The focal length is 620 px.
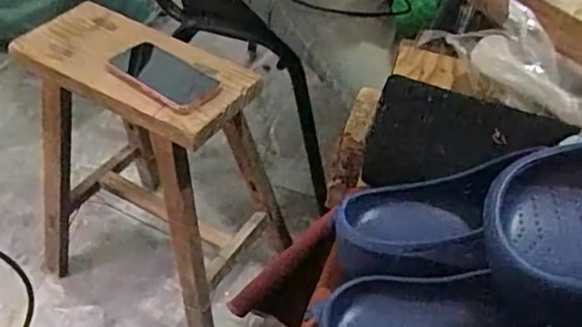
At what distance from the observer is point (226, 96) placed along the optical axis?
2.885ft

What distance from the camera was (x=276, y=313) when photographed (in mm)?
567

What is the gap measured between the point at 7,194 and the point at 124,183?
0.416 metres

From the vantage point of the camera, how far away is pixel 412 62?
0.713 m

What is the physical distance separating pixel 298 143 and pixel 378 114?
1.145 metres

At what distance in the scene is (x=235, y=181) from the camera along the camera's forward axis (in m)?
1.498

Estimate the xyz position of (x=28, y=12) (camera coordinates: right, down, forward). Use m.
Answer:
(-0.755, -0.433, 1.803)

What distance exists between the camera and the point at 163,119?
0.848 m

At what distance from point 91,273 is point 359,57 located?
0.726 metres

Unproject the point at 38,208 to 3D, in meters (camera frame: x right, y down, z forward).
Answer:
(-0.580, 0.104, 1.442)

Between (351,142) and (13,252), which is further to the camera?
(13,252)

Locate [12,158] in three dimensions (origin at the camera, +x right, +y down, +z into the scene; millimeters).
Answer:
(-668, -11, 1504)

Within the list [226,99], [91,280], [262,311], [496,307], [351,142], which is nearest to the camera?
[496,307]

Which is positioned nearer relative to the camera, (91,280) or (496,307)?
(496,307)

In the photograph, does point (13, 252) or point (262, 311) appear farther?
point (13, 252)

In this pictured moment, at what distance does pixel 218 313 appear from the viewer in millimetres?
1207

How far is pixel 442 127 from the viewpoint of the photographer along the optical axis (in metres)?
0.564

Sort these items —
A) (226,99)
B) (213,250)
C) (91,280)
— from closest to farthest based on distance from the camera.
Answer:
1. (226,99)
2. (213,250)
3. (91,280)

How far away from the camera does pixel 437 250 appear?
0.415 meters

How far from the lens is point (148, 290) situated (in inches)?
50.24

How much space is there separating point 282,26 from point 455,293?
72.0cm

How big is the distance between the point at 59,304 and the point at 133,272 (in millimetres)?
157

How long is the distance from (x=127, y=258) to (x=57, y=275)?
0.475 feet
